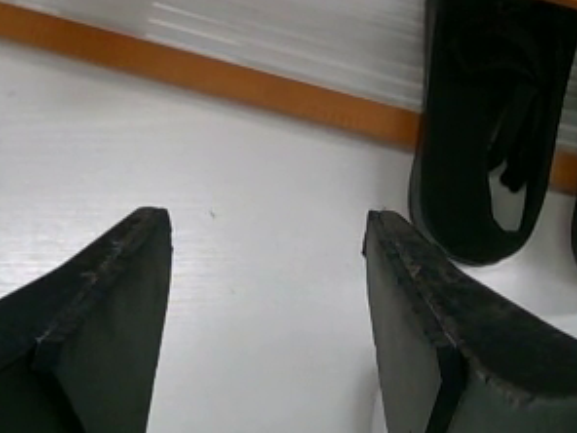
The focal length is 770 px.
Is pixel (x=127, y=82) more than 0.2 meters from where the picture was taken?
yes
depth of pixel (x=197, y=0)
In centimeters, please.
approx. 44.5 centimeters
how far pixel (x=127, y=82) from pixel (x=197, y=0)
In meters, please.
approx. 0.064 meters
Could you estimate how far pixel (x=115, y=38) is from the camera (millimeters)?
approx. 425 millimeters
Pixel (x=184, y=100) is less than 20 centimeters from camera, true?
no
